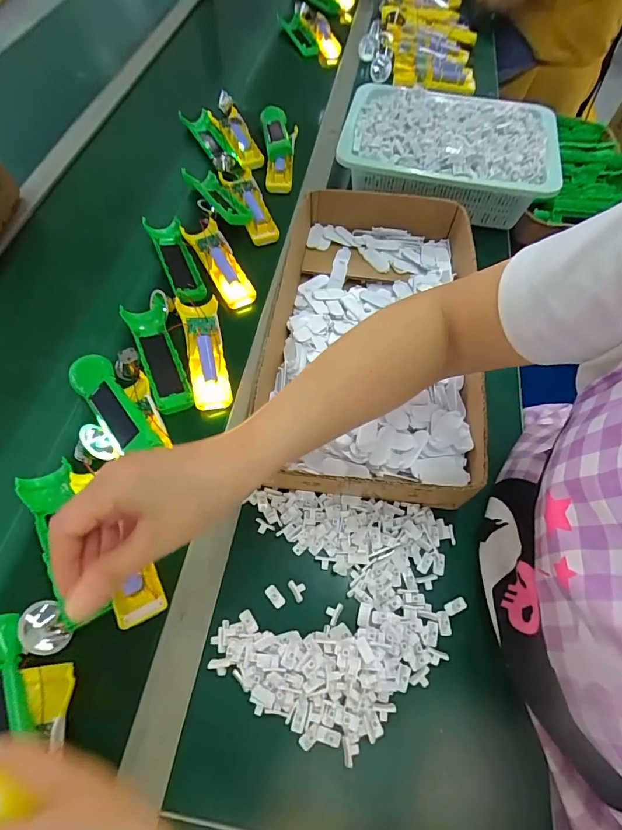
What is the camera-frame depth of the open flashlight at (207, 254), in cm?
58.6
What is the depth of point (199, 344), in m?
0.498
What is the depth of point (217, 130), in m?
0.687
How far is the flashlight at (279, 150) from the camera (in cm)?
69.8
